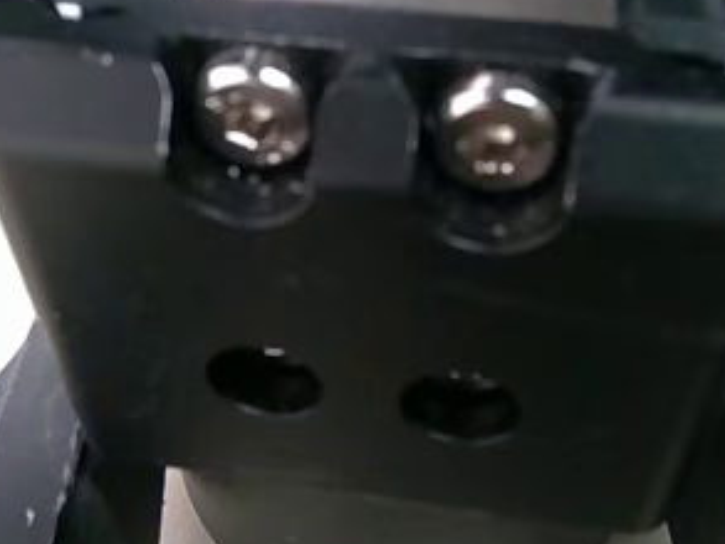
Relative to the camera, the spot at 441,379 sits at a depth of 5.5 cm.
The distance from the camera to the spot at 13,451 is 6.4 cm.
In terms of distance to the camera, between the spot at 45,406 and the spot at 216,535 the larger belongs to the spot at 216,535.
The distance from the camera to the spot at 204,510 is 8.9 cm.
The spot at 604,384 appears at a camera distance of 5.2 cm.
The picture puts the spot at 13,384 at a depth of 7.0 cm.
